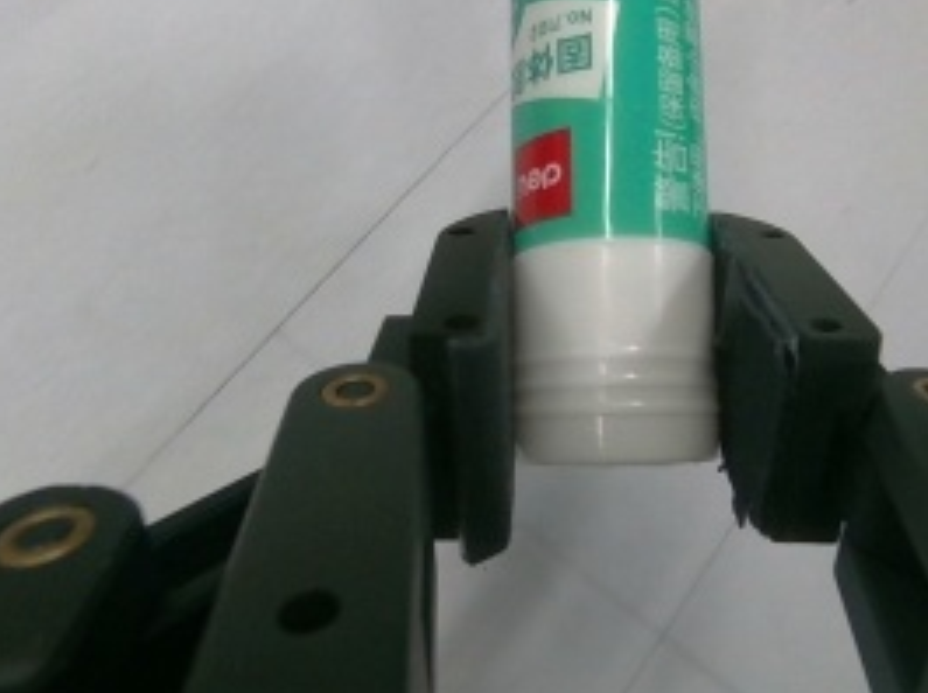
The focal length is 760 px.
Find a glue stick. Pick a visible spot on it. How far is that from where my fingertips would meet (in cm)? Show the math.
Where the fingertips would meet: pixel (590, 317), depth ≈ 10.8 cm
Glue stick: pixel (614, 383), depth ≈ 8.3 cm
Forward = object depth − fingertip depth = 8.3 − 10.8 = -2.5 cm
Right of the fingertips ≈ 0.2 cm
Down from the fingertips ≈ 0.8 cm
Straight-line distance = √(forward² + right² + down²) = √((-2.5)² + 0.2² + 0.8²) = 2.6 cm
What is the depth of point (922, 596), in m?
0.07
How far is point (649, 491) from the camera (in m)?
0.14
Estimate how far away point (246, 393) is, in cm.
14.1
